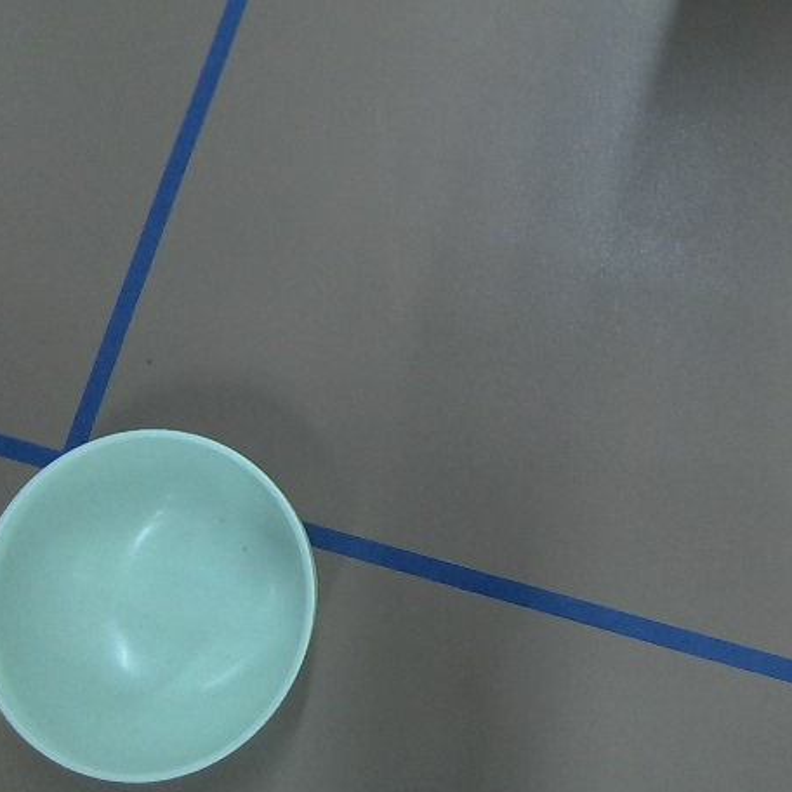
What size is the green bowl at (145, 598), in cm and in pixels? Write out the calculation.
Actual size ≈ 13.3 cm
Edges: (17, 731), (269, 479)
Size in pixels = sqrt((269 - 17)^2 + (731 - 479)^2) = 356 px
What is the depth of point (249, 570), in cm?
36.0
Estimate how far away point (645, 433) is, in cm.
37.3
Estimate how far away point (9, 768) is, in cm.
35.7
